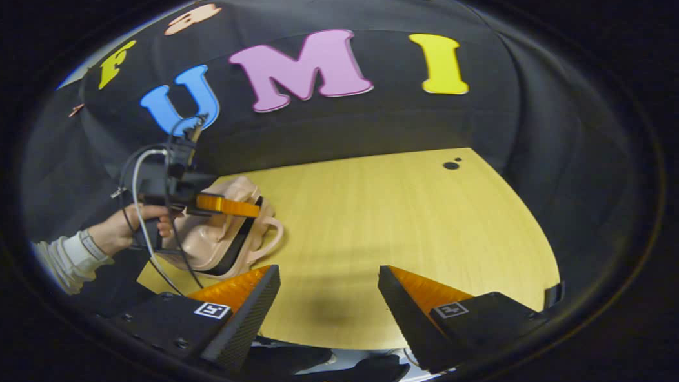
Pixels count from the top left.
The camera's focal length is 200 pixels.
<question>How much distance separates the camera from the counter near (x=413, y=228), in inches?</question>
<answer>The distance from the camera to the counter near (x=413, y=228) is 16.6 in.</answer>
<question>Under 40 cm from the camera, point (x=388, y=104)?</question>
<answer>no</answer>
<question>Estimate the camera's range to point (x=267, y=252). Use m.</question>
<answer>Point (x=267, y=252) appears at a camera distance of 0.437 m.</answer>
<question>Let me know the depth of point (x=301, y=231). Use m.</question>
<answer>Point (x=301, y=231) has a depth from the camera of 0.481 m.</answer>
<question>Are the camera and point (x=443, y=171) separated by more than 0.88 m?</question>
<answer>no</answer>
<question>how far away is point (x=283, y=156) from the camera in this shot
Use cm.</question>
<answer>From where the picture was taken, point (x=283, y=156) is about 72.5 cm away.</answer>
